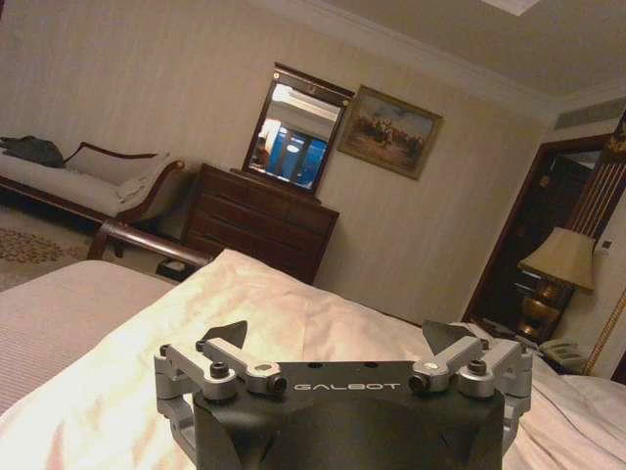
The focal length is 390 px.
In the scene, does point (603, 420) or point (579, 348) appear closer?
point (603, 420)

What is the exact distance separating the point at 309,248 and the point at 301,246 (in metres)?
0.064

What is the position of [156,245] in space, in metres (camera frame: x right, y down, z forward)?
(-0.667, 0.017, 1.627)

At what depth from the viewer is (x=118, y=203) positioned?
2.805 meters

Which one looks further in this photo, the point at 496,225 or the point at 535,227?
the point at 496,225

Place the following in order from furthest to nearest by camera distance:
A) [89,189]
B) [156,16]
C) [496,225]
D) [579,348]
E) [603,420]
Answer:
[496,225] > [156,16] > [89,189] > [579,348] > [603,420]

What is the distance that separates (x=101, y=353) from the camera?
0.750 metres

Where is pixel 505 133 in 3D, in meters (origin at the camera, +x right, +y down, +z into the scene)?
(1.699, -0.961, 3.434)

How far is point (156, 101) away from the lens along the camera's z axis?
3303mm

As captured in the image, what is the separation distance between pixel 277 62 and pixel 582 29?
217.4 centimetres

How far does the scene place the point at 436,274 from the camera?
363.3 centimetres

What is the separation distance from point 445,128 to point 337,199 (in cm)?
113.6

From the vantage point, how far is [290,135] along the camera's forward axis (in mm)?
3364

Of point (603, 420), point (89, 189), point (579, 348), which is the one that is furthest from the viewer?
point (89, 189)

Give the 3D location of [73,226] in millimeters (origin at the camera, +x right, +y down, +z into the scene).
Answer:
(-1897, -115, 3015)

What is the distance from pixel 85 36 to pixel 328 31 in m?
2.029

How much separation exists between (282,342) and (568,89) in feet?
11.030

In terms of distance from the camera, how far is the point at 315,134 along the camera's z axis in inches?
132.70

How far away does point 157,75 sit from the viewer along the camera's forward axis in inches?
128.65

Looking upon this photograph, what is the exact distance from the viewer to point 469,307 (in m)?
3.621

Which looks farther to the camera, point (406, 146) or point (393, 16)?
point (406, 146)

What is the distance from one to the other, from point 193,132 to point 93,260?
2101 mm

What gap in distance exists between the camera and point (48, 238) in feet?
8.669
